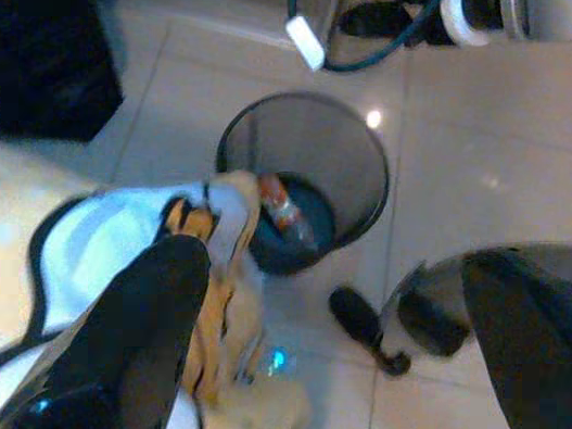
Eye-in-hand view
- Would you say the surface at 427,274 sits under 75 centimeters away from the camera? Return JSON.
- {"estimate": true}
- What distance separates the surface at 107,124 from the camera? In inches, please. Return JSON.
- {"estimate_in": 34.6}
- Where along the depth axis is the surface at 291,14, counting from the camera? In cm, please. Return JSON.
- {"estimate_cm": 26.2}
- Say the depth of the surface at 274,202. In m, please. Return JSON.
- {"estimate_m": 0.798}
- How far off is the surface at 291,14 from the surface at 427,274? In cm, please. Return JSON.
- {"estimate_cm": 32.5}
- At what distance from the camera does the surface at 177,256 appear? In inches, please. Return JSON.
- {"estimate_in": 3.6}
